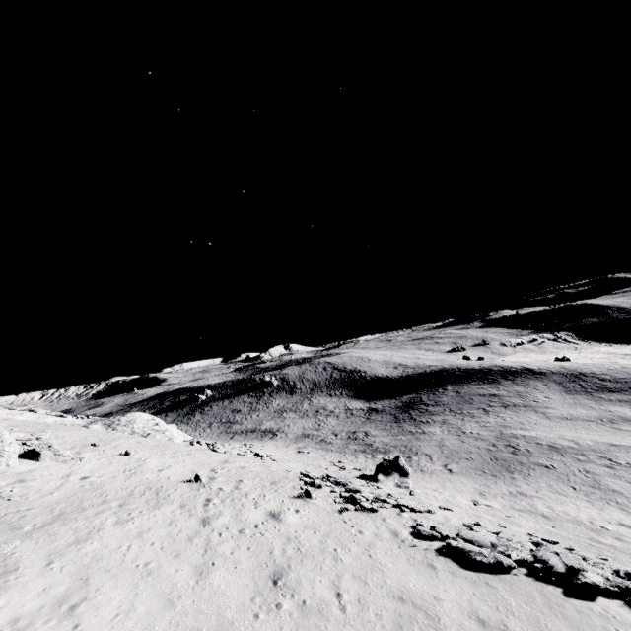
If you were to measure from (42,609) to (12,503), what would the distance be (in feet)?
26.6

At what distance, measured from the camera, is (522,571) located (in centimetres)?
1192

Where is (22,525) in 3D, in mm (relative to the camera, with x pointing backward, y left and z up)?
(-12289, 11425, -8199)

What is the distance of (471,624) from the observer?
903 cm

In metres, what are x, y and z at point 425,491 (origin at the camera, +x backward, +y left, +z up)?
(-25.41, -8.85, -14.17)

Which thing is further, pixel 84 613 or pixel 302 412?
pixel 302 412

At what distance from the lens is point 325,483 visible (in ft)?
71.1

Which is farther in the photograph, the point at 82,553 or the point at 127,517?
the point at 127,517

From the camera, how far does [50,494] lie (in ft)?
50.4

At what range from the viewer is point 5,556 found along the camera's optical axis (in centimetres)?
1037

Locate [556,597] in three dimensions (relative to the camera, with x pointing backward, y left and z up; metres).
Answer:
(-10.34, -7.90, -9.25)

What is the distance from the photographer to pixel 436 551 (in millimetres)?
12977

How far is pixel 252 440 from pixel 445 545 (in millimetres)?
51881

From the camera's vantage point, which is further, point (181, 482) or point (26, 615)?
point (181, 482)

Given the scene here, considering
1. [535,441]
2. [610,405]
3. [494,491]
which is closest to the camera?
[494,491]

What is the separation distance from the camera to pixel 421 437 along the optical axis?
42969mm

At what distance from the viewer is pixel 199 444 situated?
1291 inches

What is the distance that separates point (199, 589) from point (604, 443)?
1596 inches

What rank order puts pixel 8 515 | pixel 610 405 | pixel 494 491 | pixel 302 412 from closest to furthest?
pixel 8 515, pixel 494 491, pixel 610 405, pixel 302 412

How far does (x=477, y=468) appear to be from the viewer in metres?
30.0

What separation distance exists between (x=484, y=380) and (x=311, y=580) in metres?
68.6

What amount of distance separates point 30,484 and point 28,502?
8.02 ft

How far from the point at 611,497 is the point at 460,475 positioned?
1038 cm
